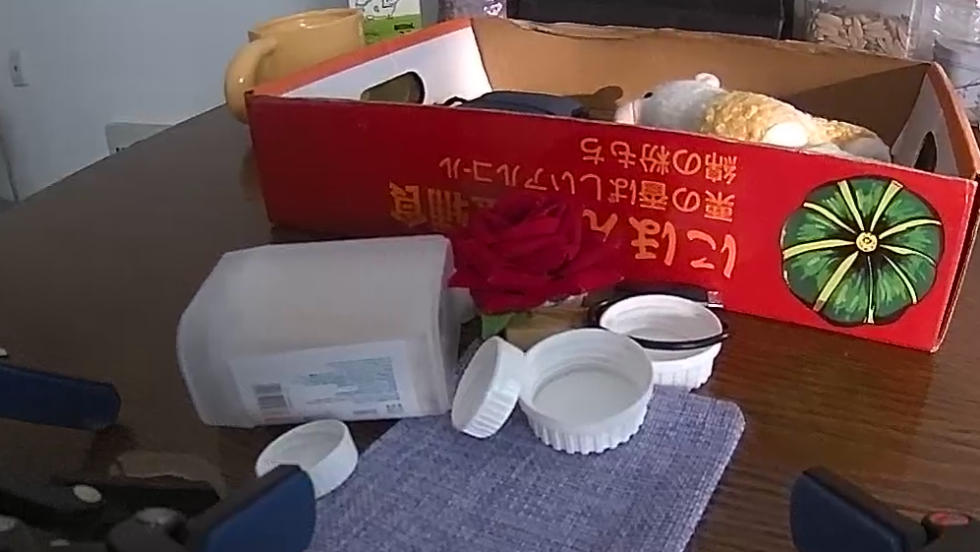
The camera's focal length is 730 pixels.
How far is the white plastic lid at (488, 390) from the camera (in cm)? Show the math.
Physical size ≈ 2.8 cm
Opposite edges: (467, 434), (511, 346)
Size in pixels = √((511 - 467)² + (434 - 346)²) = 98 px
Distance = focal length × physical size / size in pixels = 730 × 2.8 / 98 = 20.9 cm
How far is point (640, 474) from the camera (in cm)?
19.9
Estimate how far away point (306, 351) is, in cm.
20.4
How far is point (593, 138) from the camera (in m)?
0.265
